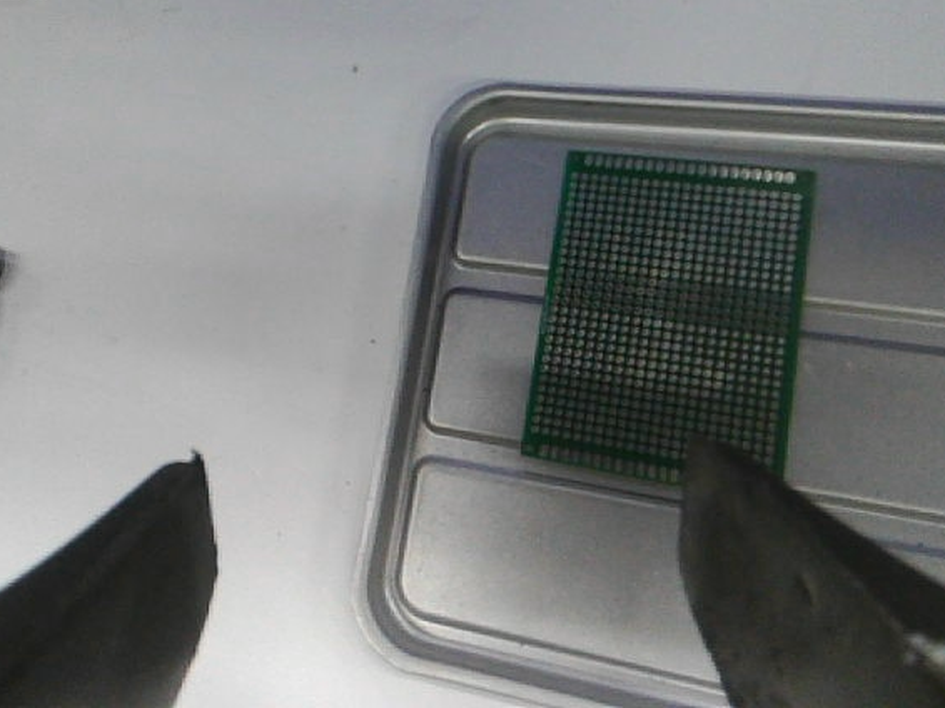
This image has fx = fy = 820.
What distance separates the tray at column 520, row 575 from the camera? Reply in plain English.
The depth of the tray is 199mm.
Should the end effector go left or right so it's aligned with the tray? Reply in plain English.
Horizontally, the tray is offset from the gripper to the right.
Teleop check: in the wrist view, should I jog up or down to line up with the tray, and how far? Reply in plain English.
On the wrist cam picture, the tray is away from where the fingers aim, vertically, by 64mm down.
